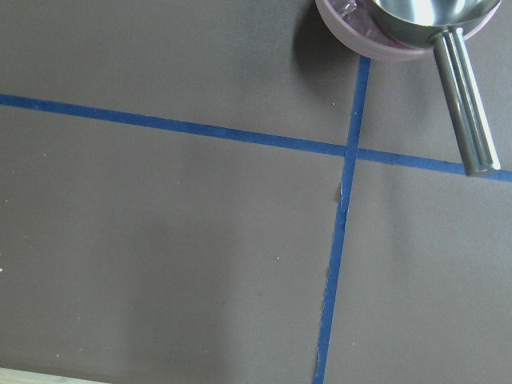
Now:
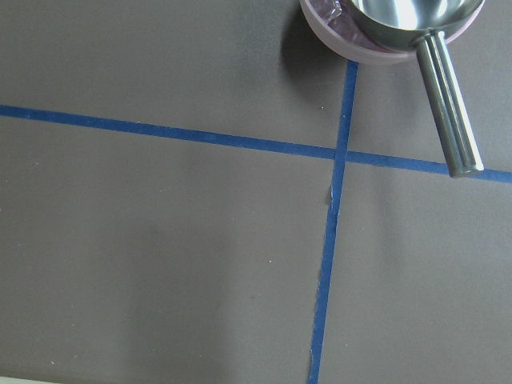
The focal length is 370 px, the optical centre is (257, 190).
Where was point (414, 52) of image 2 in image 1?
[430, 48]
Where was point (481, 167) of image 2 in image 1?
[498, 166]
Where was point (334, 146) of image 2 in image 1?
[345, 143]
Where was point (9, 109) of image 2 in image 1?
[17, 99]
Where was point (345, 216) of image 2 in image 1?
[354, 214]
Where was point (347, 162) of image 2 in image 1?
[358, 160]
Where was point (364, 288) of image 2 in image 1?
[372, 287]
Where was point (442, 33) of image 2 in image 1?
[460, 29]
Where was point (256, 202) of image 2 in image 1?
[265, 198]
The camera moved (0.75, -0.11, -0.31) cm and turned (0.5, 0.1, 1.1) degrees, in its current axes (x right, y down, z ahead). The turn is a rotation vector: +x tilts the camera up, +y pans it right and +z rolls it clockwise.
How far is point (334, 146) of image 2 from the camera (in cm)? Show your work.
Same point in image 1: (345, 143)
Lens distortion: small
Without the rotation = (345, 143) rotated by (-0.5, -0.1, -1.1) degrees = (343, 145)
Parallax in x = 343 - 334 = 9 px, too small to triangulate
Estimated depth ≈ 34.0 cm
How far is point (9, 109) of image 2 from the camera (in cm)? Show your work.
Same point in image 1: (17, 99)
Lens distortion: small
Without the rotation = (17, 99) rotated by (-0.5, -0.1, -1.1) degrees = (15, 107)
Parallax in x = 15 - 9 = 6 px, too small to triangulate
Estimated depth ≈ 33.9 cm
